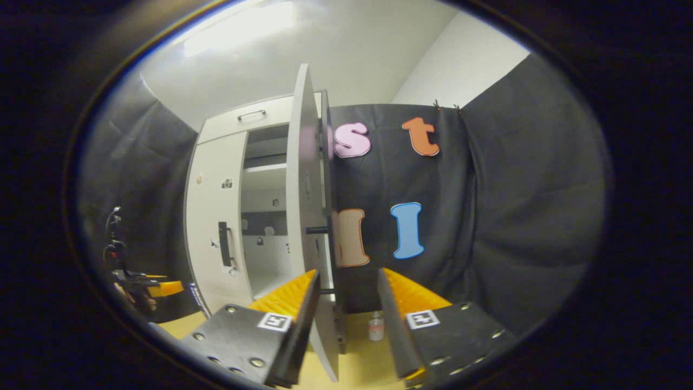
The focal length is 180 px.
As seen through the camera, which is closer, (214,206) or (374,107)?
(214,206)

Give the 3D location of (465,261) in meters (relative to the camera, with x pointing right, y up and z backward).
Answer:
(0.552, -0.333, -0.628)

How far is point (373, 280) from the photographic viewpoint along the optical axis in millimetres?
640

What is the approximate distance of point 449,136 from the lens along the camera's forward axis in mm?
686

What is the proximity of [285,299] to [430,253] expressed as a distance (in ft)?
2.304

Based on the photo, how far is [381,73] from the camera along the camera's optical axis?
1.289m

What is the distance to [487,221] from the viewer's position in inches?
22.72

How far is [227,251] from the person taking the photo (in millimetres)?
342

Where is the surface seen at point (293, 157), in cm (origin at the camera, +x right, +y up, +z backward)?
(-6.0, 5.1, -17.7)

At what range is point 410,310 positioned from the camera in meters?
0.074

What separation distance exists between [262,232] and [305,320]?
65.6cm

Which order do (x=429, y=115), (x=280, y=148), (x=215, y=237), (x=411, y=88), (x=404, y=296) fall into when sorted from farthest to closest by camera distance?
1. (x=411, y=88)
2. (x=429, y=115)
3. (x=280, y=148)
4. (x=215, y=237)
5. (x=404, y=296)

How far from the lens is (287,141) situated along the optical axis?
541 millimetres

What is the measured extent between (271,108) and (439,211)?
777 mm

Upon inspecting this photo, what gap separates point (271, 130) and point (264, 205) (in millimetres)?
343

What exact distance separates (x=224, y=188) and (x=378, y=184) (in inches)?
21.71

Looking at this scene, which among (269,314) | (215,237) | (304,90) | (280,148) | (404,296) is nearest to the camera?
(269,314)

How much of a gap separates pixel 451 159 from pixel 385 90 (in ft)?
4.793

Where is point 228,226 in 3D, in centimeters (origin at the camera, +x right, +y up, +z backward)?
(-30.8, -7.9, -36.7)

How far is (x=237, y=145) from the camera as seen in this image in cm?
41.5

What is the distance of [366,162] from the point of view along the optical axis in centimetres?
70.8

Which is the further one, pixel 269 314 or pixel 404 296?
pixel 404 296

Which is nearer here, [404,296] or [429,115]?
[404,296]
